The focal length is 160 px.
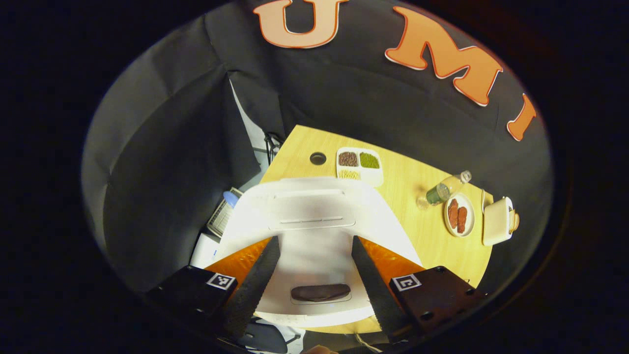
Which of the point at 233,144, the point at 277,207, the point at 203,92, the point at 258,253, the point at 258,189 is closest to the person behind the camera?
the point at 258,253

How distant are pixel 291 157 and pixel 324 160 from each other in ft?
0.375

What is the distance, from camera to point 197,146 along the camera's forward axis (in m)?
0.544

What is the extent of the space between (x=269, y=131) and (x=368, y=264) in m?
0.971

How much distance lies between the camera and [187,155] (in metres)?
0.499

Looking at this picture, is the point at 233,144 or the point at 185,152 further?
the point at 233,144

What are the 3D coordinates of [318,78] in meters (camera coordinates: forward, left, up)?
(0.452, -0.015, 0.409)

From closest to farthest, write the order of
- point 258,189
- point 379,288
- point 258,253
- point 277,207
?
point 379,288 → point 258,253 → point 277,207 → point 258,189

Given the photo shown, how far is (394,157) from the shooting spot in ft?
1.852

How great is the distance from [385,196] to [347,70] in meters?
0.486

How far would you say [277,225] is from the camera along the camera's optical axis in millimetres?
221

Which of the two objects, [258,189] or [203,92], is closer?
[258,189]

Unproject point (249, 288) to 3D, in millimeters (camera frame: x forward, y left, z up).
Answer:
(68, 39, -75)

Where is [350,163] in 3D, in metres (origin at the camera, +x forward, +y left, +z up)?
(0.532, -0.126, 0.065)

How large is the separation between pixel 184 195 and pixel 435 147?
1.085 metres

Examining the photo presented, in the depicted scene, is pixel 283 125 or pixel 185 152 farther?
pixel 283 125

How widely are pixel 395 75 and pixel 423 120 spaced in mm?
191

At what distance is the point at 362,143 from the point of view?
0.597m

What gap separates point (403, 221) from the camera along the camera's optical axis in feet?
1.407

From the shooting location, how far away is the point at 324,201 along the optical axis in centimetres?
25.8

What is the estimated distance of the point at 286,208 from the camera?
0.814 feet

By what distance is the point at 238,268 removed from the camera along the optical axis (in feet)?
0.284

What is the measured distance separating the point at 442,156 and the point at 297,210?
0.597 metres
